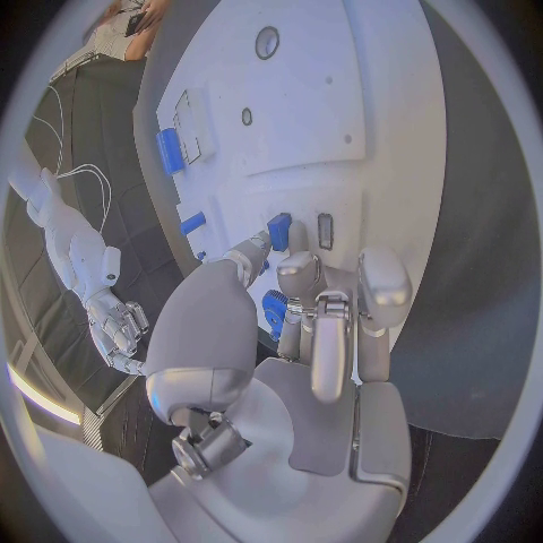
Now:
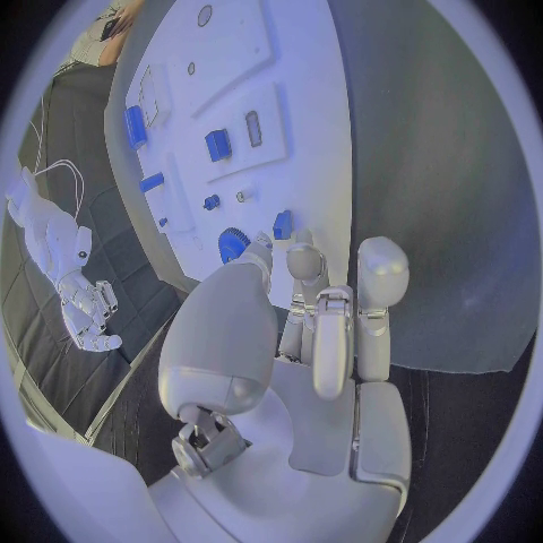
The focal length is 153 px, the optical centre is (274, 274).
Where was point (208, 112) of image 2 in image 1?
[266, 179]
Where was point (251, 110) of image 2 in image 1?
[325, 210]
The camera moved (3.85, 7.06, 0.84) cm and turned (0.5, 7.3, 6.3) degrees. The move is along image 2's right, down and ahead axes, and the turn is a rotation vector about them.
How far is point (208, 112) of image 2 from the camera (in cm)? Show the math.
Same point in image 1: (266, 179)
Lens distortion: too large to triangulate
Estimated depth ≈ 11.9 cm
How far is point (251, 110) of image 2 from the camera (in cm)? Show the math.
Same point in image 1: (325, 210)
Lens distortion: too large to triangulate
Estimated depth ≈ 10.0 cm
